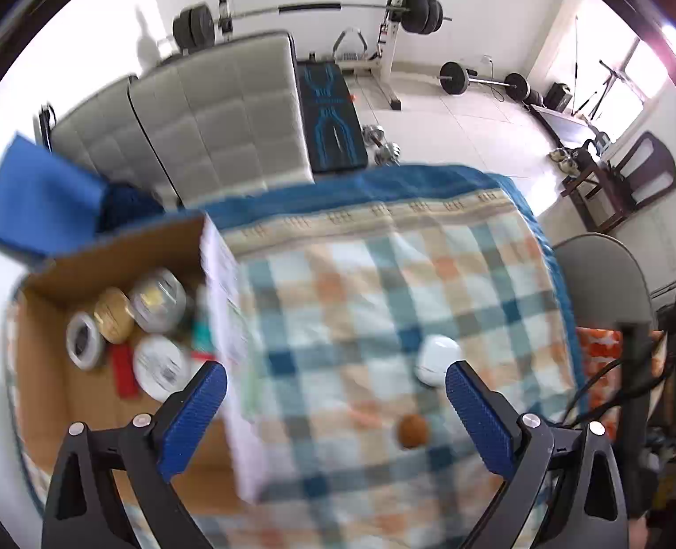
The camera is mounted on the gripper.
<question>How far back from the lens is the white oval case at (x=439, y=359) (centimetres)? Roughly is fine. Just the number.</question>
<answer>27</answer>
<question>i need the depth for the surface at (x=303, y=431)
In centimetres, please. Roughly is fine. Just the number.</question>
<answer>24</answer>
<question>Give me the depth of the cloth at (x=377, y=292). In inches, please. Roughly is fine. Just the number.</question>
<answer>11</answer>
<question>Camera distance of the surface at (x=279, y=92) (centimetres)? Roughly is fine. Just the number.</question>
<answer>51</answer>
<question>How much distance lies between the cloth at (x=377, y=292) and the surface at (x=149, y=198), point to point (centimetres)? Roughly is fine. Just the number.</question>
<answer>78</answer>
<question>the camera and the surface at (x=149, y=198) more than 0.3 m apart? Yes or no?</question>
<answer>Yes.</answer>
